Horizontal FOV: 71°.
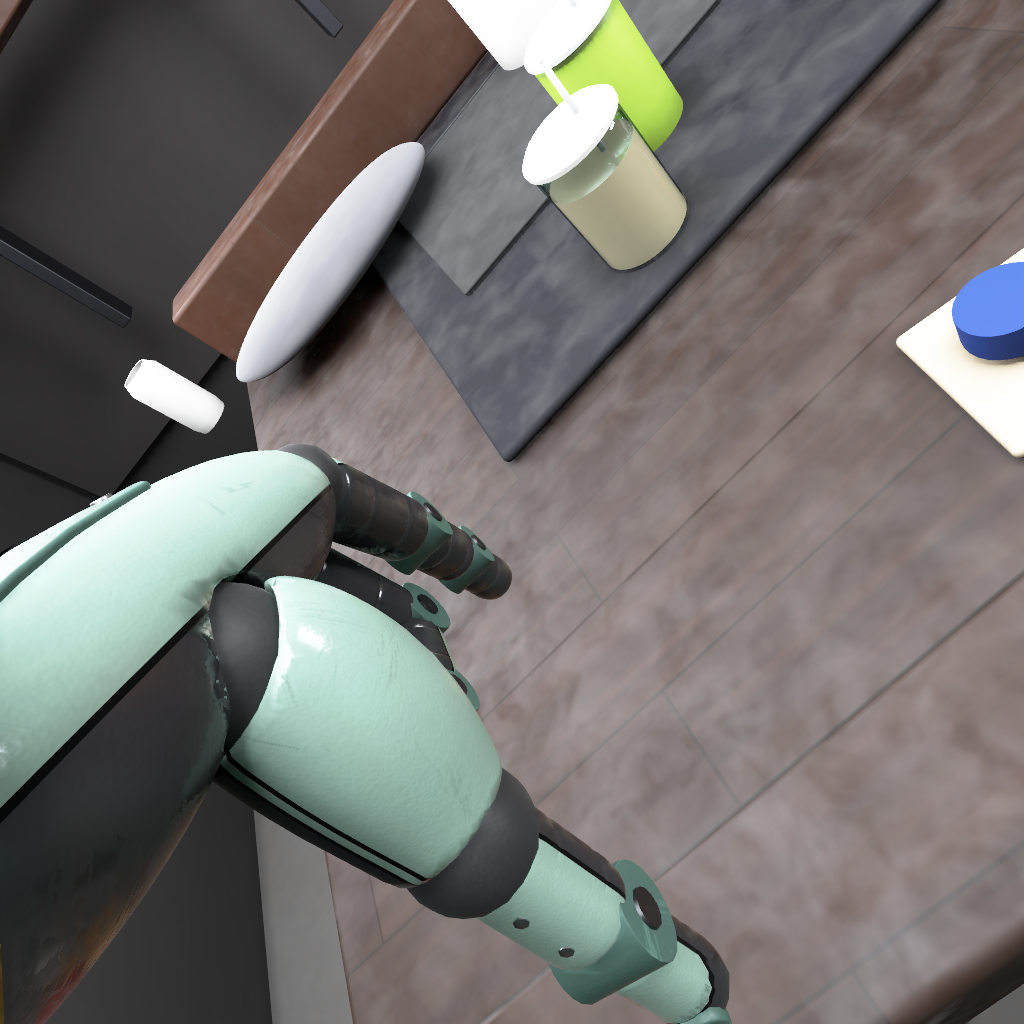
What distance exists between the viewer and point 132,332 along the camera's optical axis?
7.824 ft

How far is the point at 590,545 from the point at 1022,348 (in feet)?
1.019

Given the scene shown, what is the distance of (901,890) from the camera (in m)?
0.345

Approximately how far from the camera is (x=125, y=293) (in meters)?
2.312

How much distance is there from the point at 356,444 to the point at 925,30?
0.719 metres

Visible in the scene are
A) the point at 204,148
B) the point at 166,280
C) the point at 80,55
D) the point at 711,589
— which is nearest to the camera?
the point at 711,589

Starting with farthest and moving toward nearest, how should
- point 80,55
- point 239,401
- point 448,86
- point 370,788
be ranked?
point 239,401 > point 80,55 > point 448,86 > point 370,788

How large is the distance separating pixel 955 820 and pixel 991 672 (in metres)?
0.075

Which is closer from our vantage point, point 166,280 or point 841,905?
point 841,905

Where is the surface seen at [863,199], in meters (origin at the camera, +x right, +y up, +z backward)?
(0.270, 0.240, -0.550)

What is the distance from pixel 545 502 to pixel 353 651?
56.7 centimetres

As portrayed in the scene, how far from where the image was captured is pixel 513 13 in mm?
1009

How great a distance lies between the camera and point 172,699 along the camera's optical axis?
0.207 feet

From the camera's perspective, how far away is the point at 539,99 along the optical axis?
0.981 metres

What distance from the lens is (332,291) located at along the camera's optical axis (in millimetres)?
1046

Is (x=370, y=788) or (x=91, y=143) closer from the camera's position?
(x=370, y=788)

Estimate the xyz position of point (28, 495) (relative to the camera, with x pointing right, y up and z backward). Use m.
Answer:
(-1.672, 0.057, -2.470)

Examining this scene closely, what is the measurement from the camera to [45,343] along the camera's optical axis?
231.2 cm

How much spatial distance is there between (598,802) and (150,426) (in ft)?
8.404

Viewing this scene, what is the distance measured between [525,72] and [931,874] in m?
1.106

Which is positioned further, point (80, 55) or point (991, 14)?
point (80, 55)

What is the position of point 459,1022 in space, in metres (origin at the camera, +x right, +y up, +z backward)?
(-0.035, -0.338, -0.472)

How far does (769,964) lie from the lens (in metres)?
0.369
